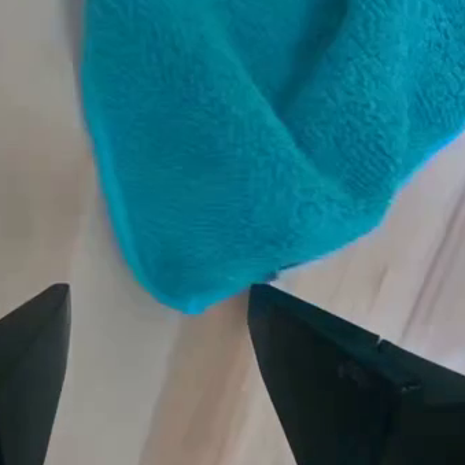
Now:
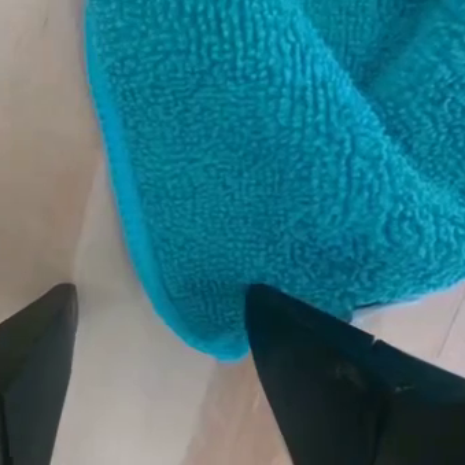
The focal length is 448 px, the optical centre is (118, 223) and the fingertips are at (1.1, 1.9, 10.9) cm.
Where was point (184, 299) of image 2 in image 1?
[157, 269]
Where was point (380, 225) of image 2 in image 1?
[295, 209]
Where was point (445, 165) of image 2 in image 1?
[334, 165]
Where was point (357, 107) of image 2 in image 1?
[278, 129]
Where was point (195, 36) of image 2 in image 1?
[170, 82]
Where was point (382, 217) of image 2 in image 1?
[295, 203]
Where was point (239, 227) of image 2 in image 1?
[198, 215]
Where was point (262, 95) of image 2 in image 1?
[216, 122]
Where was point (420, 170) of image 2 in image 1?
[318, 170]
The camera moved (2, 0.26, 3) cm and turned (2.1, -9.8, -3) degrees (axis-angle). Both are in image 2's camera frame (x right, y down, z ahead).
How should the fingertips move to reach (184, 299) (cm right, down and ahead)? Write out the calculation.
Same point in image 1: (157, 269)
Lens distortion: small
Corrected for the turn = (157, 269) rotated by (-2.1, 9.8, 3) degrees = (233, 291)
Shift in x = 233 - 184 = 49 px
Pixels from centre = 233 - 118 = 115 px
Depth = (focal length × move right - pixels from centre × move ahead) / shift = (448 × 2 - 115 × 3) / 49 = (896 - 345) / 49 = 551 / 49 = 11.2 cm
Right of the camera = (x - centre x) × depth / focal length = (184 - 118) × 11.2 / 448 = 1.6 cm
Down from the camera = (y - centre y) × depth / focal length = (299 - 223) × 11.2 / 448 = 1.9 cm
From the fingertips = (right, down, depth) - fingertips = (1.6, 1.9, 11.2) - (1.1, 1.9, 10.9) = (0.5, 0.0, 0.3) cm
Between the fingers? yes
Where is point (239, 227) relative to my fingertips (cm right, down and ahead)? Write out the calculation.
Same point in image 1: (198, 215)
Lens distortion: small
Corrected for the turn = (198, 215) rotated by (-2.1, 9.8, 3) degrees = (280, 238)
Shift in x = 280 - 239 = 41 px
Pixels from centre = 280 - 118 = 162 px
Depth = (focal length × move right - pixels from centre × move ahead) / shift = (448 × 2 - 162 × 3) / 41 = (896 - 486) / 41 = 410 / 41 = 10.0 cm
Right of the camera = (x - centre x) × depth / focal length = (239 - 118) × 10.0 / 448 = 2.7 cm
Down from the camera = (y - centre y) × depth / focal length = (227 - 223) × 10.0 / 448 = 0.1 cm
From the fingertips = (right, down, depth) - fingertips = (2.7, 0.1, 10.0) - (1.1, 1.9, 10.9) = (1.6, -1.8, -0.9) cm
Between the fingers? no
